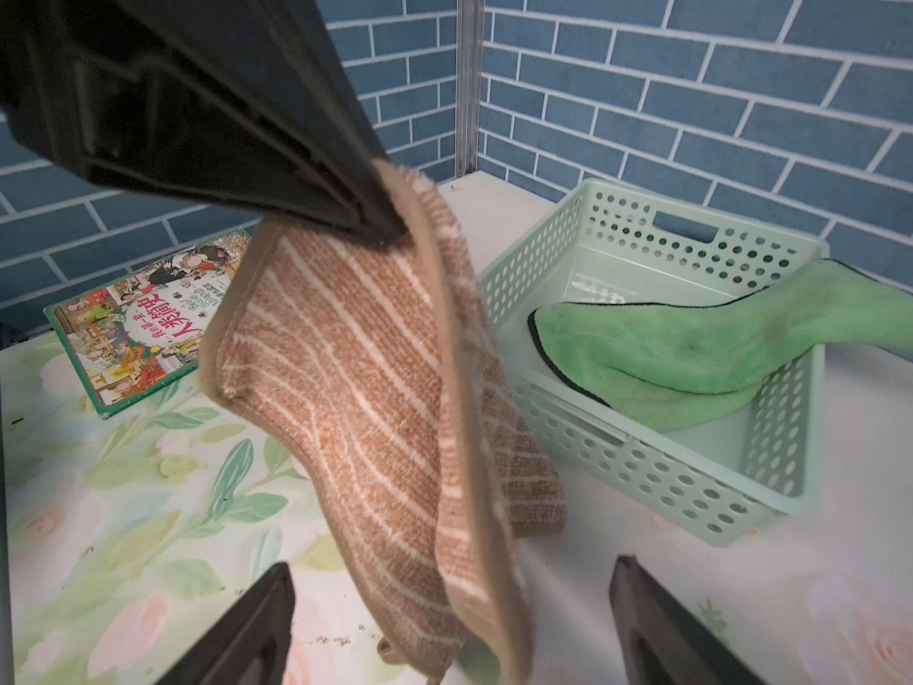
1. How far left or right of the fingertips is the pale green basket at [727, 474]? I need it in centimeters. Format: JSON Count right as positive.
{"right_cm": 16.5}
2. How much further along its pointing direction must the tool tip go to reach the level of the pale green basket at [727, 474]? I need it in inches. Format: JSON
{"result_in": 4.3}
